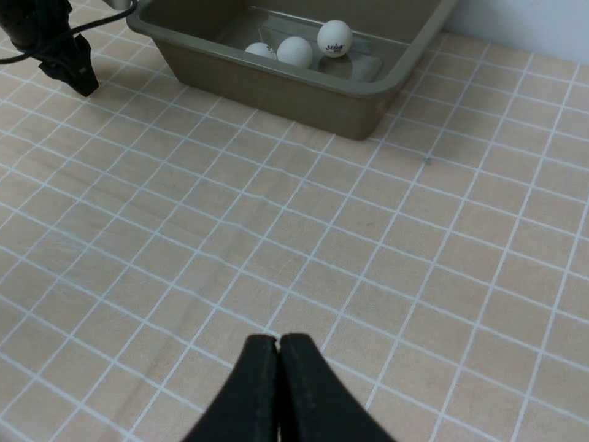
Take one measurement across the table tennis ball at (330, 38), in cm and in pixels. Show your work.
Real size ≈ 3.9 cm
Edges: (317, 38), (352, 38)
Size in the image = 352 - 317 = 35 px
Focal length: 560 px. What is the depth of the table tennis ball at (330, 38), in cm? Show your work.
Distance = focal length * real size / size in the image = 560 * 3.9 / 35 = 62.4 cm
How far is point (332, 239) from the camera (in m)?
0.495
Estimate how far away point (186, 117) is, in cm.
61.5
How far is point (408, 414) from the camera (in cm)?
39.7
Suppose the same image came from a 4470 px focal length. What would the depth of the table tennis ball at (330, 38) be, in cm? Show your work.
Distance = focal length * real size / size in the image = 4470 * 3.9 / 35 = 498.1 cm
